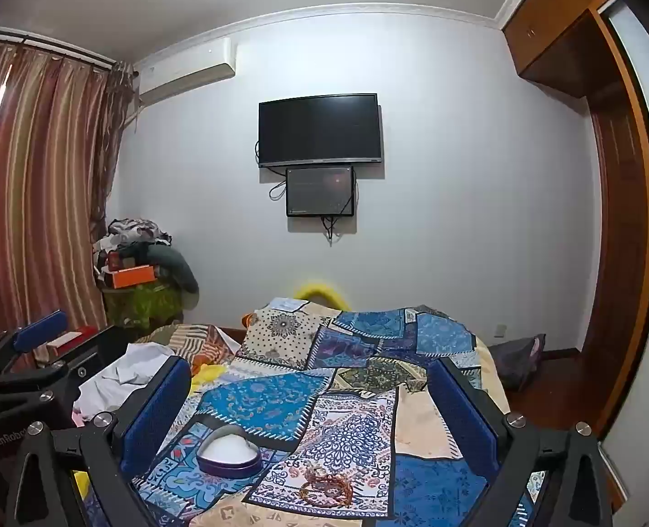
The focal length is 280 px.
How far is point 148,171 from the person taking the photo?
182.3 cm

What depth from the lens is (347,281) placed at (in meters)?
1.718

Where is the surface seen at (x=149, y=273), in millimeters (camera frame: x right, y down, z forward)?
(-1069, 49, 1491)

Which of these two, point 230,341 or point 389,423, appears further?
point 230,341

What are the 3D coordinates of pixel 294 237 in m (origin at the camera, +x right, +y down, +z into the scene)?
(-0.183, -0.162, 1.726)

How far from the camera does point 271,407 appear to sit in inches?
19.38

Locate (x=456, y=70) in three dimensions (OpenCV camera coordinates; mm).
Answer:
(892, -1286, 1383)

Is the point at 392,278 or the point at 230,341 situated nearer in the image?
the point at 230,341

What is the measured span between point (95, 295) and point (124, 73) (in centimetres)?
188.5

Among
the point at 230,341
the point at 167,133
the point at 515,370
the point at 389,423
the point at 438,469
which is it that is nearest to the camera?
the point at 438,469

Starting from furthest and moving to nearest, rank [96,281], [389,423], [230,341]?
[96,281] → [230,341] → [389,423]

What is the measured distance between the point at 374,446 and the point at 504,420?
0.365 m

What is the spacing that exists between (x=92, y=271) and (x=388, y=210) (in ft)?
6.566

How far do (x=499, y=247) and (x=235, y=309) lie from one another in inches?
71.10

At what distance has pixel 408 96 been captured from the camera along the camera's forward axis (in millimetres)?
1474

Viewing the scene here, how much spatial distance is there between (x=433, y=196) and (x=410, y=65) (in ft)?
2.949

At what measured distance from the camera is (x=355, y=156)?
1523 millimetres

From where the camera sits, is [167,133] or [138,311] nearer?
[138,311]

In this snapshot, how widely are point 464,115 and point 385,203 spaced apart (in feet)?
2.645

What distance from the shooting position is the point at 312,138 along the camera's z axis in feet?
5.062

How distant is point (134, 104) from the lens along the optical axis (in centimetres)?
175.8

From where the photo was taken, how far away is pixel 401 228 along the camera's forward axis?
5.298 feet

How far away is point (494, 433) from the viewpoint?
0.061 metres
